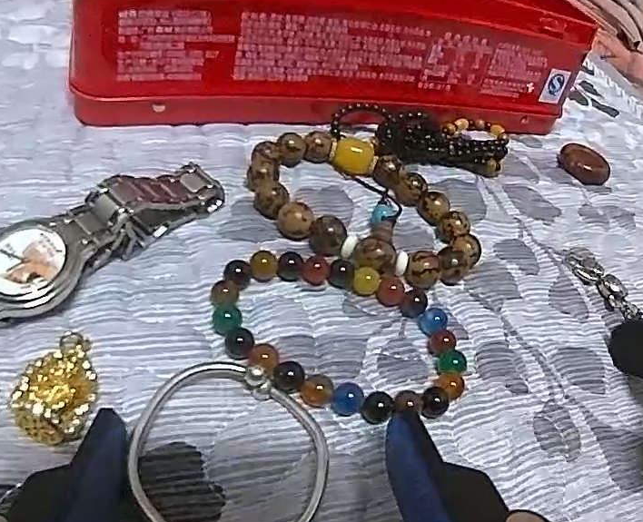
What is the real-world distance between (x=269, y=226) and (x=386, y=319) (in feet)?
0.16

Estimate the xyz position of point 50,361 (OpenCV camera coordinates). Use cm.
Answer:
(-6.5, 2.4, 12.2)

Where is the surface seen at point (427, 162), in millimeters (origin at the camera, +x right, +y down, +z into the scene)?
(45, -42, 231)

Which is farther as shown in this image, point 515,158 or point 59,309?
point 515,158

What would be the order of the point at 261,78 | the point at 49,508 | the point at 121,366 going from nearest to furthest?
the point at 49,508, the point at 121,366, the point at 261,78

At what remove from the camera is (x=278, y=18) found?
190 mm

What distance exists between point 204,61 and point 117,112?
0.126ft

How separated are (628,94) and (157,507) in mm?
441

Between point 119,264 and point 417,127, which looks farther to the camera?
point 417,127

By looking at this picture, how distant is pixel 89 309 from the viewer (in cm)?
14.0

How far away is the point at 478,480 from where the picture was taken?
91 millimetres

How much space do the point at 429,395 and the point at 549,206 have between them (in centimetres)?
13.0

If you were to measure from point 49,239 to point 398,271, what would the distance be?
103 millimetres

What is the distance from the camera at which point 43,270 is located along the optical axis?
0.13 meters

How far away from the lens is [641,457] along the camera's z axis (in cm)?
14.8

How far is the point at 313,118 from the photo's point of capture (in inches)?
8.97

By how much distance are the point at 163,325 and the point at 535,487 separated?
0.11 m

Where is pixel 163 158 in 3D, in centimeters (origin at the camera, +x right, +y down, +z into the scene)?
(-5.6, -3.7, 19.2)

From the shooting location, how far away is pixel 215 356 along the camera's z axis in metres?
0.14

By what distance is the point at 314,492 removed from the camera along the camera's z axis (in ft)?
0.39

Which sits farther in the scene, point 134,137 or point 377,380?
point 134,137

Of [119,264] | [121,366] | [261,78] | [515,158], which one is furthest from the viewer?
[515,158]

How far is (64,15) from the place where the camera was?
266mm
